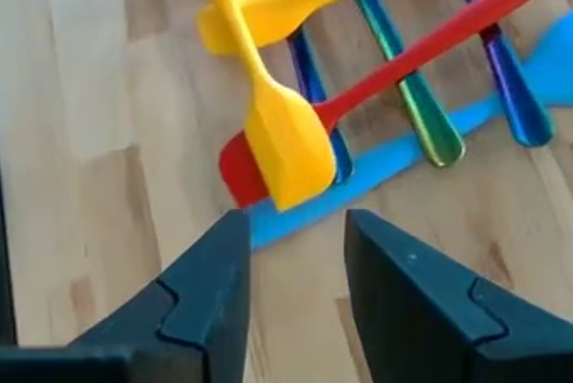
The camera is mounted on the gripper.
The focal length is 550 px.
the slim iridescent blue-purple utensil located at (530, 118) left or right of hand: Right
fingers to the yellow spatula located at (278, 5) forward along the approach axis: 0.227 metres
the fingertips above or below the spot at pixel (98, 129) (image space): Below
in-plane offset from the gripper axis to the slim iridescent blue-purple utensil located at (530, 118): 0.131 metres right, then 0.035 metres down
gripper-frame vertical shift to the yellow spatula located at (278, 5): 0.014 metres up
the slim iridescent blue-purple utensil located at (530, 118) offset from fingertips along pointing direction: 0.168 metres
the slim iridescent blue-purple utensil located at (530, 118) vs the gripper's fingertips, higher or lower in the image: Higher
